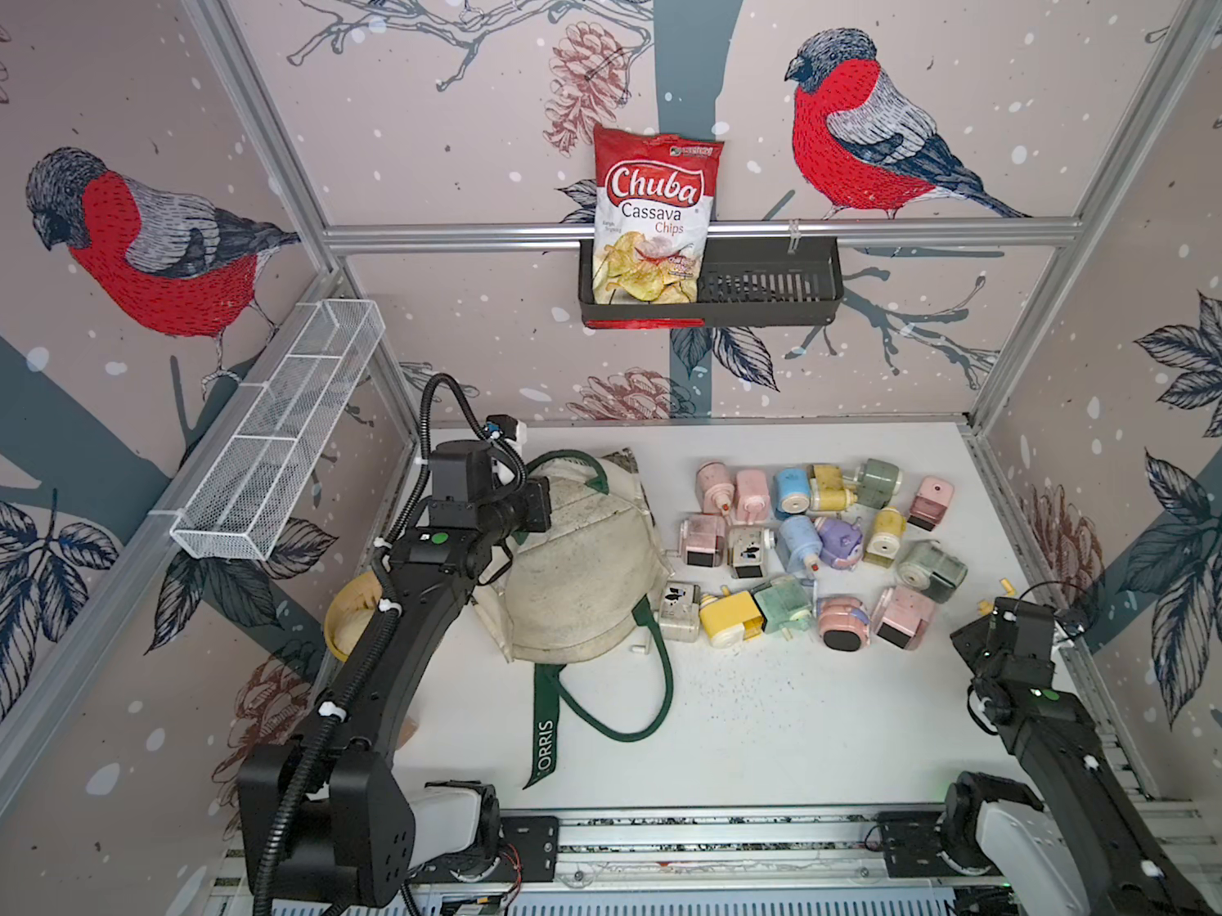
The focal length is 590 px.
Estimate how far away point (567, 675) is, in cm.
89.3
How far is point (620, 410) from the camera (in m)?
1.26
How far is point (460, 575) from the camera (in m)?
0.56
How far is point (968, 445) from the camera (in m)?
1.22
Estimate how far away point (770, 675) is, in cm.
89.5
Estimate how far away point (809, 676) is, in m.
0.90
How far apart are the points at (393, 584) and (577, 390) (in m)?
0.74
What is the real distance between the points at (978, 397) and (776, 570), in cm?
60.3
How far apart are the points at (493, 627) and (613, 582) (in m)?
0.21
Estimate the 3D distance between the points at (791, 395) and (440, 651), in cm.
81.1
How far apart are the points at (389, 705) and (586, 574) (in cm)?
55.6
